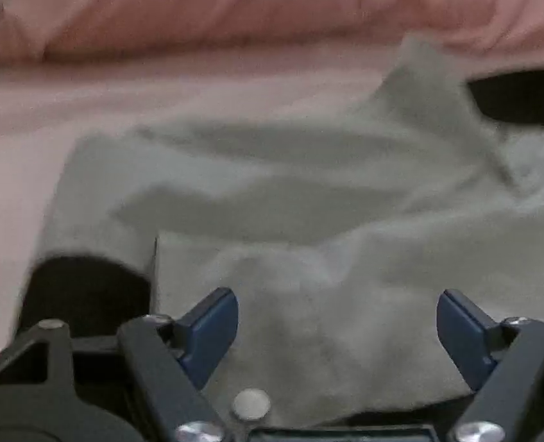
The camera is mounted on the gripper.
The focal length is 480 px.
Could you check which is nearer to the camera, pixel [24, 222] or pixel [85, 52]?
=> Pixel [24, 222]
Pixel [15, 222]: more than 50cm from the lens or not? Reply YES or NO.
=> NO
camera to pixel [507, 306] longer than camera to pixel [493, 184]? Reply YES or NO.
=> NO
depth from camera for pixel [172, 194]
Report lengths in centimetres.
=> 22.3cm
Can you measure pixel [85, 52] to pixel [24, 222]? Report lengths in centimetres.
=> 26.4cm
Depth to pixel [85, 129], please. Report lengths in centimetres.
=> 33.1cm
